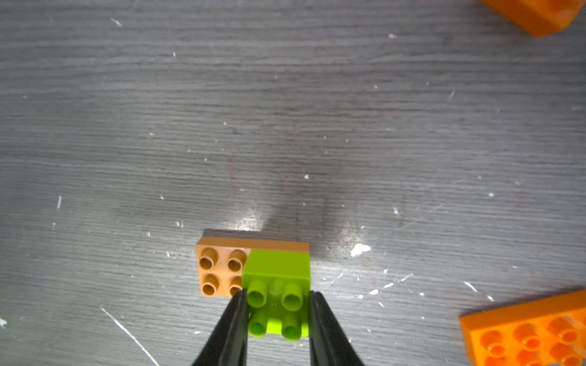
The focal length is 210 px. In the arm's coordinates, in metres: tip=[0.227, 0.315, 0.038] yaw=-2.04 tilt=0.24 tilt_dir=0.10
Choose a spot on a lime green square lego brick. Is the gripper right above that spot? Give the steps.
Lime green square lego brick: pixel (275, 269)
Where the gripper would land: (286, 300)
Gap right in the image ≈ -0.005 m
Gap up in the image ≈ 0.013 m
Image right, in the arm's axes = (cos(yaw), sin(yaw)) = (cos(-2.04), sin(-2.04)) = (-0.452, -0.892)
Image up, in the arm's axes = (-sin(yaw), cos(yaw)) = (0.892, -0.452)
Move = gap right × image right + gap up × image up = -0.005 × (-0.452, -0.892) + 0.013 × (0.892, -0.452) = (0.014, -0.001) m
Goal = tip + move = (0.227, 0.315) + (0.014, -0.001) = (0.241, 0.314) m
Length of the move = √(0.014² + (-0.001)²) = 0.014 m
Lined up (within 0.02 m)? 0.014 < 0.02, so yes
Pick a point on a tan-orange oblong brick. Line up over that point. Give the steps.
Tan-orange oblong brick: pixel (218, 266)
Where the gripper would land: (286, 300)
Gap right in the image ≈ -0.040 m
Gap up in the image ≈ 0.003 m
Image right, in the arm's axes = (cos(yaw), sin(yaw)) = (cos(-2.04), sin(-2.04)) = (-0.452, -0.892)
Image up, in the arm's axes = (-sin(yaw), cos(yaw)) = (0.892, -0.452)
Move = gap right × image right + gap up × image up = -0.040 × (-0.452, -0.892) + 0.003 × (0.892, -0.452) = (0.021, 0.034) m
Goal = tip + move = (0.227, 0.315) + (0.021, 0.034) = (0.248, 0.349) m
Length of the move = √(0.021² + 0.034²) = 0.040 m
Lined up before the move (within 0.02 m)? 0.040 ≥ 0.02, so no
